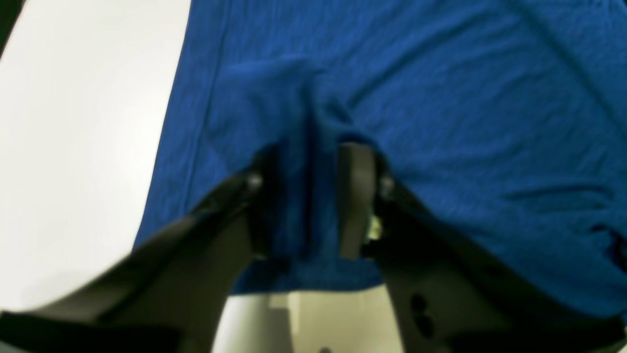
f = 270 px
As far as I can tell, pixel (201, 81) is 15.8 centimetres from the camera.
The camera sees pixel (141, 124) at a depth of 14.5 centimetres.
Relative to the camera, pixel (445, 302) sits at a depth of 6.5 centimetres.
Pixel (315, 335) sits 14.6 centimetres from the camera.
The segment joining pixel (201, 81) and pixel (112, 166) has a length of 6.7 centimetres.
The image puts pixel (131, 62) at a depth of 15.0 centimetres.
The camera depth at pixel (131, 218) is 13.6 centimetres.
